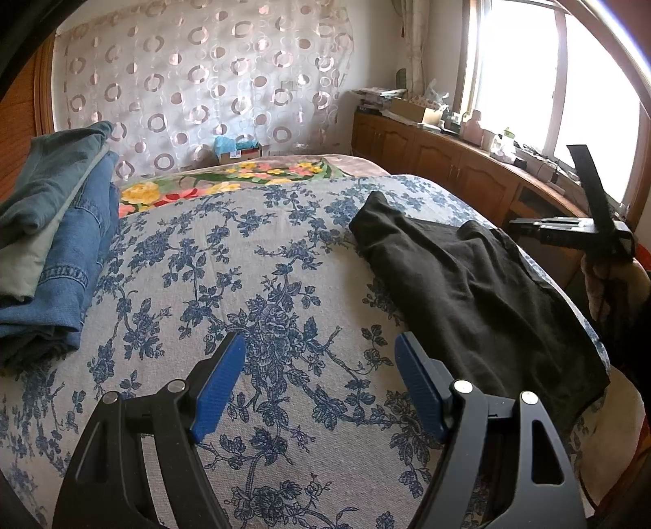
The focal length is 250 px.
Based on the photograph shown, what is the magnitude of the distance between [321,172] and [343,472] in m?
1.129

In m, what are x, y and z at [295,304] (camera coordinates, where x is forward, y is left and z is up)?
(0.178, 0.017, -0.021)

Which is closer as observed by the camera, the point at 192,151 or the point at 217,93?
the point at 217,93

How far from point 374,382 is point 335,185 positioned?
0.277 meters

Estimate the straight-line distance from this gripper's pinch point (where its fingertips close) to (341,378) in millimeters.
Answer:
30

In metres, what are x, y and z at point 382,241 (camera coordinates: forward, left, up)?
(0.208, -0.053, 0.028)

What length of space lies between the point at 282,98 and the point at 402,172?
100.8 cm

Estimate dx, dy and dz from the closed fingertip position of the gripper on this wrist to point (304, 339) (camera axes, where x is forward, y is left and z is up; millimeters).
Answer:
(26, 9, -6)

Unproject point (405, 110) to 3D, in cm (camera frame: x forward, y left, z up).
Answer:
(139.8, -59.5, 113.0)

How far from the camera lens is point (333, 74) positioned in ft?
4.785

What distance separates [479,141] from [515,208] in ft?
1.852

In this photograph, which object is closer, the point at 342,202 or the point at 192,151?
the point at 342,202

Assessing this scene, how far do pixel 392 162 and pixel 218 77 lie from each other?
136.5 cm

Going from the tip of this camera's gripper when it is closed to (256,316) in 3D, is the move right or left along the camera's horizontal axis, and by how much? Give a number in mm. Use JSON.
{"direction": "left", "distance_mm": 42}

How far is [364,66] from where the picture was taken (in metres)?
1.494

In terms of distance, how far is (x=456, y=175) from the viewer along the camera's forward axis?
120.1cm

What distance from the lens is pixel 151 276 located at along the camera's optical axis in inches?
7.28

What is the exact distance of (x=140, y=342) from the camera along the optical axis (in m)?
0.138

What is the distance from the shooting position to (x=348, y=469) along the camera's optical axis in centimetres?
9.8

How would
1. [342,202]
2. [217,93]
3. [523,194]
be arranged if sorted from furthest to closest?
[217,93], [523,194], [342,202]

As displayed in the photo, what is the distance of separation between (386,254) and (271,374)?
0.407 feet

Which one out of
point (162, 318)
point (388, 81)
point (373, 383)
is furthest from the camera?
point (388, 81)

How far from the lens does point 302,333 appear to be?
0.160 metres

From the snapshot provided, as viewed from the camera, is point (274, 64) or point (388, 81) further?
point (388, 81)

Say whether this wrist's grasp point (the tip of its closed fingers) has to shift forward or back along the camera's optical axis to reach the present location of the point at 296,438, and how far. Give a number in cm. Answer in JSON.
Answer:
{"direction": "back", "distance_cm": 2.1}

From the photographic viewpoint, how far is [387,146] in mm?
1604

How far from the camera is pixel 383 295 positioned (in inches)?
7.48
